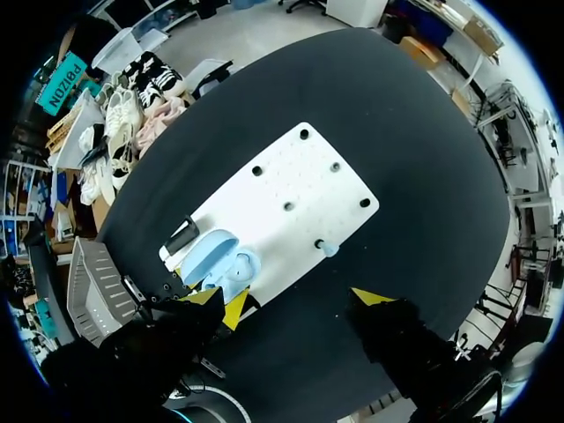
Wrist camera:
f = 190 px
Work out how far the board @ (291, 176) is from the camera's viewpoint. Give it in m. approximately 0.234 meters
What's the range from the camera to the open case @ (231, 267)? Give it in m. approximately 0.114 meters
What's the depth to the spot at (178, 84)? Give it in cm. approximately 46.4 centimeters
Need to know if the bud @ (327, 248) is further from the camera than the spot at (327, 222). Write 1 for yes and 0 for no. 0
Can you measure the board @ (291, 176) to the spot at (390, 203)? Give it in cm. approximately 14.7 centimeters
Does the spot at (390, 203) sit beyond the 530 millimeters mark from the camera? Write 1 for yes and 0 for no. 0
